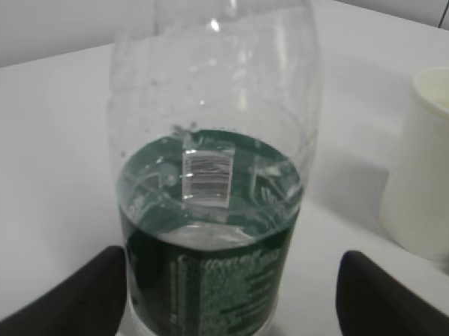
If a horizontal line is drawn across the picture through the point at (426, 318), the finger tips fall above it.
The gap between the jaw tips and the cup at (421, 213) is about 11.5 cm.
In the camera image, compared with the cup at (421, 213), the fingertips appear lower.
